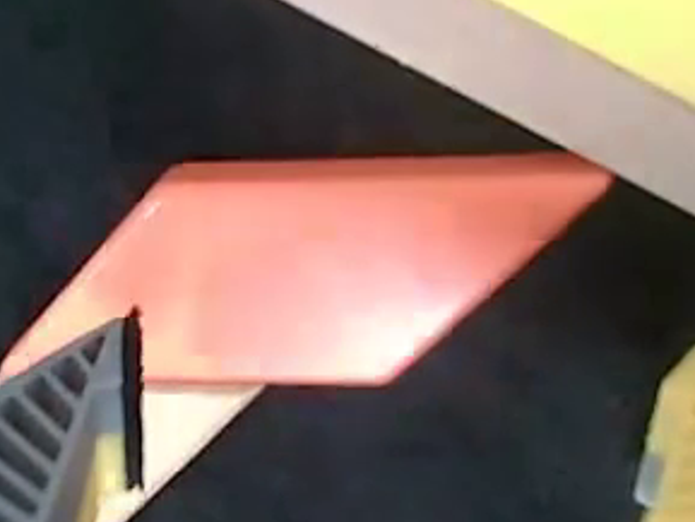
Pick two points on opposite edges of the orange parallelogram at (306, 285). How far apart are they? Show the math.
Real span ≈ 2.7 cm
Opposite edges: (304, 162), (309, 383)
Span in pixels = √((309 − 304)² + (383 − 162)²) = 221 px
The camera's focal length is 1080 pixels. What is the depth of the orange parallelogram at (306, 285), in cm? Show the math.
Distance from the camera = focal length × real span / span in pixels = 1080 × 2.7 / 221 = 13.2 cm
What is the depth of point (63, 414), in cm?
11.1
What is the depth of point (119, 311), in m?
0.133
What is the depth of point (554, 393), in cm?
12.4
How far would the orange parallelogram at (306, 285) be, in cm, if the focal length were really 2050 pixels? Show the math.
Distance from the camera = focal length × real span / span in pixels = 2050 × 2.7 / 221 = 25.0 cm
